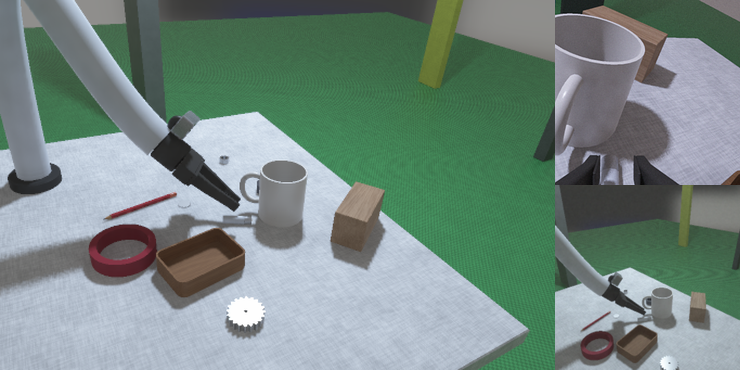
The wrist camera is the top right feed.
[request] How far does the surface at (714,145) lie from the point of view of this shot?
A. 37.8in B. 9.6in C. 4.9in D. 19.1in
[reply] B. 9.6in
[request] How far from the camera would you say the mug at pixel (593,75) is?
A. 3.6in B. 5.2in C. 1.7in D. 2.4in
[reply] B. 5.2in
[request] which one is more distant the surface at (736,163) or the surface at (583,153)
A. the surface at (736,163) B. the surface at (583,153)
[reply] A. the surface at (736,163)
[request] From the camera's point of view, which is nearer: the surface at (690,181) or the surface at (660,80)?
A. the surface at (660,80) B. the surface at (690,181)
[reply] B. the surface at (690,181)
